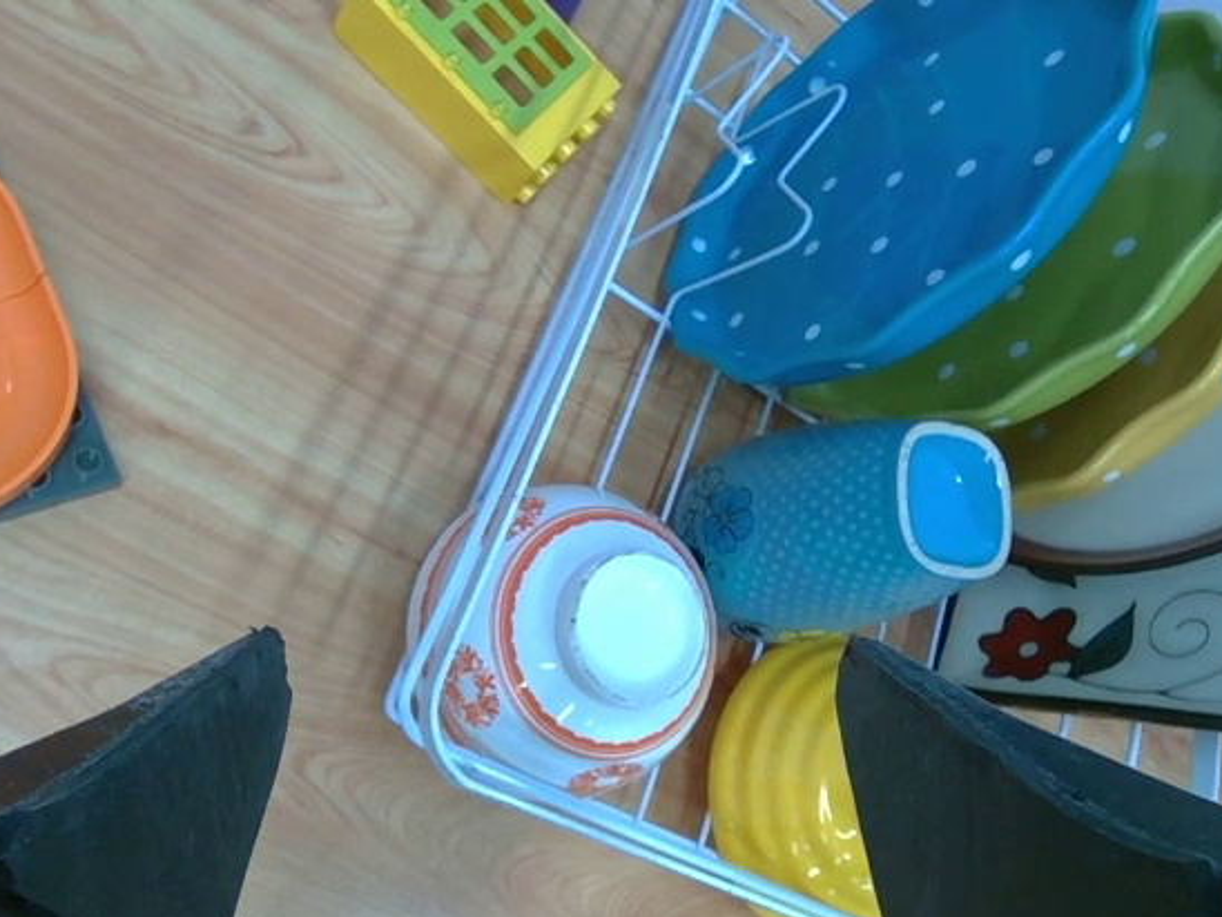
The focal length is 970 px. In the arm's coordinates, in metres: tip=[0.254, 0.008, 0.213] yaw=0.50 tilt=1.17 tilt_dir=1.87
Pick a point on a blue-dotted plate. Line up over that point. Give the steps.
Blue-dotted plate: at (910, 177)
Spot straight below the gripper: (303, 719)
Error right in the image ≈ 0.172 m
Error up in the image ≈ 0.188 m
Image right, in the arm's axes = (cos(yaw), sin(yaw)) = (cos(0.50), sin(0.50)) = (0.878, 0.479)
Image up, in the arm's axes = (-sin(yaw), cos(yaw)) = (-0.479, 0.878)
Move = error right × image right + error up × image up = 0.172 × (0.878, 0.479) + 0.188 × (-0.479, 0.878) = (0.061, 0.247) m
Goal = tip + move = (0.254, 0.008) + (0.061, 0.247) = (0.315, 0.255) m
Distance to move = √(0.061² + 0.247²) = 0.254 m
Lined up before the move (within 0.02 m)? 0.254 ≥ 0.02, so no
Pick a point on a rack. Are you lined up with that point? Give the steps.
Rack: at (674, 411)
Spot straight below the gripper: (303, 719)
Error right in the image ≈ 0.150 m
Error up in the image ≈ 0.138 m
Image right, in the arm's axes = (cos(yaw), sin(yaw)) = (cos(0.50), sin(0.50)) = (0.878, 0.479)
Image up, in the arm's axes = (-sin(yaw), cos(yaw)) = (-0.479, 0.878)
Move = error right × image right + error up × image up = 0.150 × (0.878, 0.479) + 0.138 × (-0.479, 0.878) = (0.066, 0.193) m
Goal = tip + move = (0.254, 0.008) + (0.066, 0.193) = (0.320, 0.201) m
Distance to move = √(0.066² + 0.193²) = 0.204 m
Lined up (within 0.02 m)? 0.204 ≥ 0.02, so no
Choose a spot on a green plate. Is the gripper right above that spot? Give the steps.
Green plate: at (1113, 284)
Spot straight below the gripper: (303, 719)
Error right in the image ≈ 0.219 m
Error up in the image ≈ 0.140 m
Image right, in the arm's axes = (cos(yaw), sin(yaw)) = (cos(0.50), sin(0.50)) = (0.878, 0.479)
Image up, in the arm's axes = (-sin(yaw), cos(yaw)) = (-0.479, 0.878)
Move = error right × image right + error up × image up = 0.219 × (0.878, 0.479) + 0.140 × (-0.479, 0.878) = (0.125, 0.228) m
Goal = tip + move = (0.254, 0.008) + (0.125, 0.228) = (0.379, 0.236) m
Distance to move = √(0.125² + 0.228²) = 0.260 m
Lined up (within 0.02 m)? 0.260 ≥ 0.02, so no
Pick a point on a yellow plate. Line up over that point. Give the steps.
Yellow plate: at (1069, 451)
Spot straight below the gripper: (303, 719)
Error right in the image ≈ 0.231 m
Error up in the image ≈ 0.094 m
Image right, in the arm's axes = (cos(yaw), sin(yaw)) = (cos(0.50), sin(0.50)) = (0.878, 0.479)
Image up, in the arm's axes = (-sin(yaw), cos(yaw)) = (-0.479, 0.878)
Move = error right × image right + error up × image up = 0.231 × (0.878, 0.479) + 0.094 × (-0.479, 0.878) = (0.158, 0.193) m
Goal = tip + move = (0.254, 0.008) + (0.158, 0.193) = (0.412, 0.201) m
Distance to move = √(0.158² + 0.193²) = 0.249 m
Lined up before the move (within 0.02 m)? 0.249 ≥ 0.02, so no
